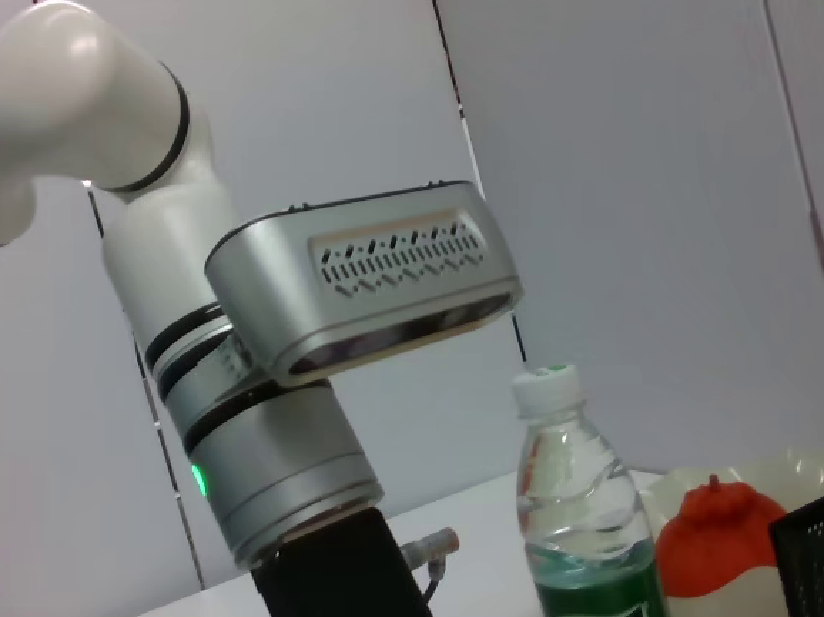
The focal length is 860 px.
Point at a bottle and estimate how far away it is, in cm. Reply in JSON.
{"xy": [585, 527], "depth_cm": 40.0}
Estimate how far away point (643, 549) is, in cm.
40.4
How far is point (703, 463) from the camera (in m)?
0.767
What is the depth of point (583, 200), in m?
0.811
